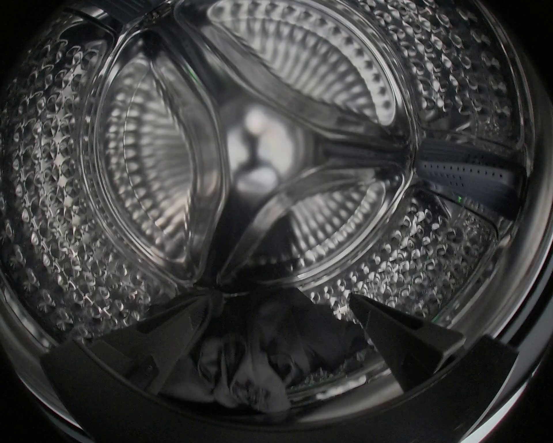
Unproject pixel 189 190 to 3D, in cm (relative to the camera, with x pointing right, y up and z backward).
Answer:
(-9.5, 3.3, -15.0)

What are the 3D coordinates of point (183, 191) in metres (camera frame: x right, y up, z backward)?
(-0.102, 0.033, -0.147)

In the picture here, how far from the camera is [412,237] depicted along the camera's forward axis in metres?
0.190

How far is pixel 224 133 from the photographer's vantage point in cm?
12.3

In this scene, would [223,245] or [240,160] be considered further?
[223,245]

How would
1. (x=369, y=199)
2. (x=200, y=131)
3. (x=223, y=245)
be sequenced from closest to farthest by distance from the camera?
(x=200, y=131) < (x=223, y=245) < (x=369, y=199)

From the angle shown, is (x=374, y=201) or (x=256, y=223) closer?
(x=256, y=223)

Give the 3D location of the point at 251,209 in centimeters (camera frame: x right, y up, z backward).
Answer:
(-2.7, 1.3, -16.5)

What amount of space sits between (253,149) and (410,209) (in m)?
0.261

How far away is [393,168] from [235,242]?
0.867ft

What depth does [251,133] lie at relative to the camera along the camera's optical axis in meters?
0.126

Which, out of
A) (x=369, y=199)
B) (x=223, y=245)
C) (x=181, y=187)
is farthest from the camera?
(x=369, y=199)

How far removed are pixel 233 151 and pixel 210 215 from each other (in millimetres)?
74

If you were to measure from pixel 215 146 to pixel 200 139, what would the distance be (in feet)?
0.054

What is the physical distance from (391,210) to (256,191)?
0.237 m

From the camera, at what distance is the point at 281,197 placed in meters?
0.165

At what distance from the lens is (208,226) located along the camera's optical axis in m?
0.168

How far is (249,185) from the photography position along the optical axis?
0.152m

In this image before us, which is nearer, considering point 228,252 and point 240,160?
point 240,160

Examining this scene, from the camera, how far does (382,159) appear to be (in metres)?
0.182

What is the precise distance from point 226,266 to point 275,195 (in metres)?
0.117

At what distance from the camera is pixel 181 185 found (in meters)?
0.142

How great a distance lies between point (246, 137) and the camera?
12.8 centimetres
